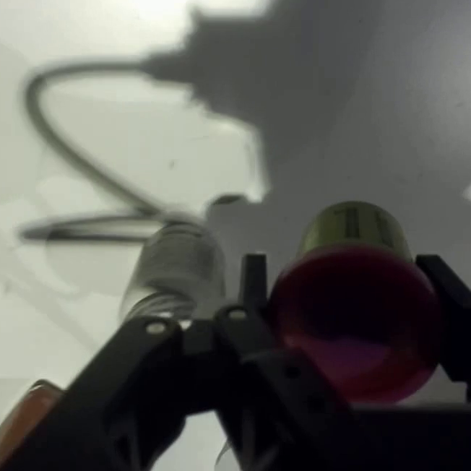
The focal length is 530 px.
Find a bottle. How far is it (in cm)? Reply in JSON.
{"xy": [174, 291], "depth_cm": 21.7}
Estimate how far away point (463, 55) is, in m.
0.251
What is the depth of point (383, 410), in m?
0.097
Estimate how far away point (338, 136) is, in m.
0.263
